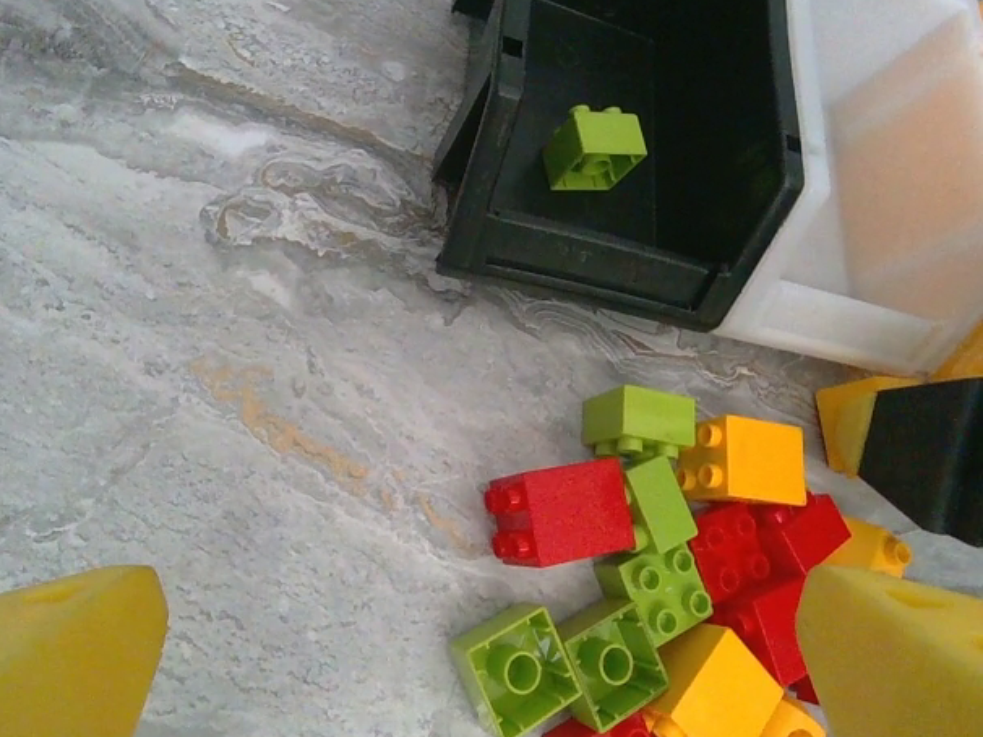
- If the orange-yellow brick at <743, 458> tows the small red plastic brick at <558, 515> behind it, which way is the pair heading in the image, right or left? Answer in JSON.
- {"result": "right"}
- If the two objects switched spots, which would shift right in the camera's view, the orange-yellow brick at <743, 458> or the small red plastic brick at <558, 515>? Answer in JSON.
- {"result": "the small red plastic brick"}
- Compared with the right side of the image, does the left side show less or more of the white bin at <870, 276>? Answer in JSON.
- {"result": "less"}
